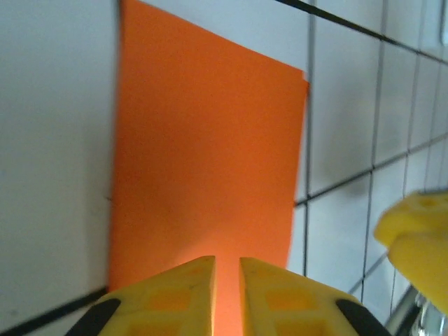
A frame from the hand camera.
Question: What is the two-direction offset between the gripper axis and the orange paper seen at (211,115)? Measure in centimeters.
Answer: Move 0.6 centimeters to the left and 4.4 centimeters up.

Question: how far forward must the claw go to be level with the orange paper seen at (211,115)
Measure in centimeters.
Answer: Roughly 3.2 centimeters ahead of the tips.

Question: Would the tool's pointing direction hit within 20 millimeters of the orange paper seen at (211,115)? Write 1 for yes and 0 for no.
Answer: 0

